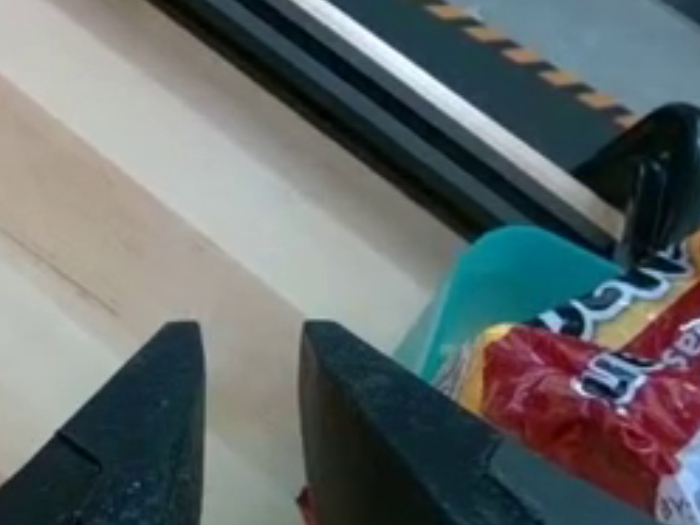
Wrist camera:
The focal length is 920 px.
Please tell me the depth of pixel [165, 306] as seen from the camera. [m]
0.254
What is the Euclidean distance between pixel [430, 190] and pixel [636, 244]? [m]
0.059
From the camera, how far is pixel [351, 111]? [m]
0.282
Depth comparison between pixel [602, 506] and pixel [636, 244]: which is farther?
pixel [636, 244]
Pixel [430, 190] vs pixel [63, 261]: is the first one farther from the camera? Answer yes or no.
yes
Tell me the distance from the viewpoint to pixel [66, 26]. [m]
0.276
